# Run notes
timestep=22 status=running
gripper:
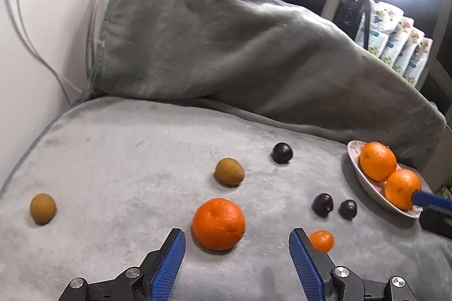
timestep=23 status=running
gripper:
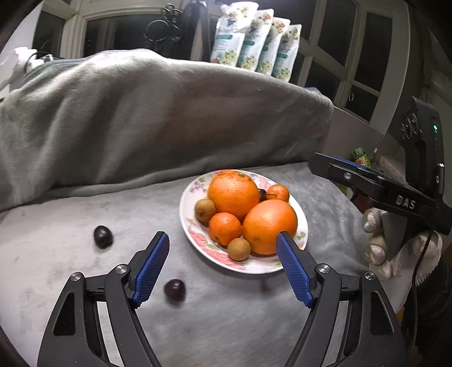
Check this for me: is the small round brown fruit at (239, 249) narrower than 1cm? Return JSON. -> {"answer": false}
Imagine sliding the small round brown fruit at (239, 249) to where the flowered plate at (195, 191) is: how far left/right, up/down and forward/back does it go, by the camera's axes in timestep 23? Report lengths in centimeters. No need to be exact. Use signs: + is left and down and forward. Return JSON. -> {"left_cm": 6, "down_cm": -6, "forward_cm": 7}
